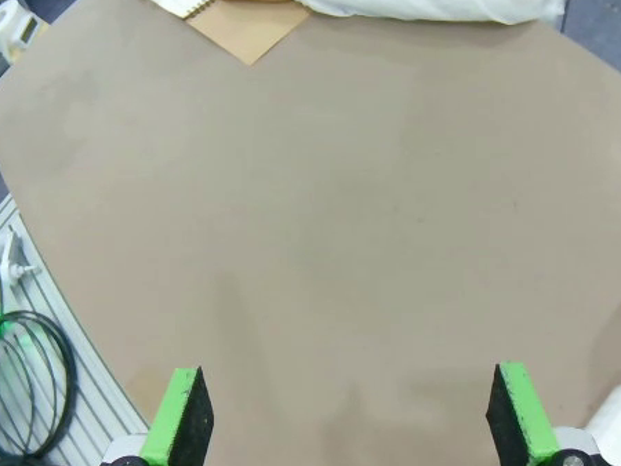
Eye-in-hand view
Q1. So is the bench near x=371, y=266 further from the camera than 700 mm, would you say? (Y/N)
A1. N.

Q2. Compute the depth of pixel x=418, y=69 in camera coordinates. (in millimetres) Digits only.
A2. 505

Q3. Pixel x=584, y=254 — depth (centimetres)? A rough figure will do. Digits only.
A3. 40

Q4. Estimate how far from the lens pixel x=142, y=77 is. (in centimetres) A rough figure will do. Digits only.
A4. 60

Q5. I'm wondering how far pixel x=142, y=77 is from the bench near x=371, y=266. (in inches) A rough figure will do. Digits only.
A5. 15

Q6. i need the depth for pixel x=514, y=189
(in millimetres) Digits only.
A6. 437

